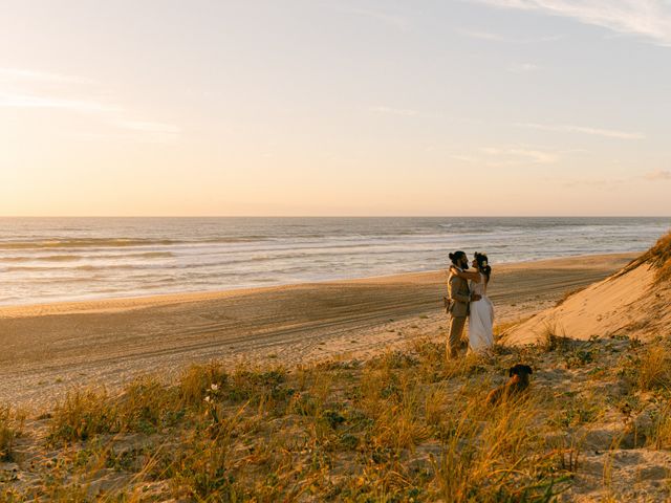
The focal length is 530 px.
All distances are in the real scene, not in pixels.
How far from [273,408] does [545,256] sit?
41644 millimetres

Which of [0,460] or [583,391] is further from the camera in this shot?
[583,391]

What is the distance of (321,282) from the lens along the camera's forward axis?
27.0m

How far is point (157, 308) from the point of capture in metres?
18.7

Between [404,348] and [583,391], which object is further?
[404,348]

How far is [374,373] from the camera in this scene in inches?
313

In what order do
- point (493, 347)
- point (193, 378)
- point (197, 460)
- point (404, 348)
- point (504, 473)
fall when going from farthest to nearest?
point (404, 348) → point (493, 347) → point (193, 378) → point (197, 460) → point (504, 473)

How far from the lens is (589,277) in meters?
26.0

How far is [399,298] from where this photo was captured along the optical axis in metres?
20.3

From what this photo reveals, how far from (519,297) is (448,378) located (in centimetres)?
1374

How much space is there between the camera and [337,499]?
398 cm

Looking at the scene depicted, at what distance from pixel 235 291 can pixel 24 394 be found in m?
14.2

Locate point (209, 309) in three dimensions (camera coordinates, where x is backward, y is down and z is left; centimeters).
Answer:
(-1844, 203, 440)

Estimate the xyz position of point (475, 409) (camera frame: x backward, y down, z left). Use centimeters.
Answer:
(-572, 170, -151)

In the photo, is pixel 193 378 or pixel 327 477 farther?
pixel 193 378

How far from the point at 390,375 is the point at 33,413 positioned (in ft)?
17.0

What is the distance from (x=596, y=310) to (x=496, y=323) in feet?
12.5

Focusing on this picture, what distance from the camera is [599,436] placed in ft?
16.0

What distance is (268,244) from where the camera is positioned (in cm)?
5916

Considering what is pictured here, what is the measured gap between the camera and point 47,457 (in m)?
5.42

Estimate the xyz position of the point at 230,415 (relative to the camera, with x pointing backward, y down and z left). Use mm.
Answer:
(-6371, 1973, 1267)

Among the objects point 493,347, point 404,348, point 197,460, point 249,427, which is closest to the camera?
point 197,460

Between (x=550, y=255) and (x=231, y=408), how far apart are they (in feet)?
141
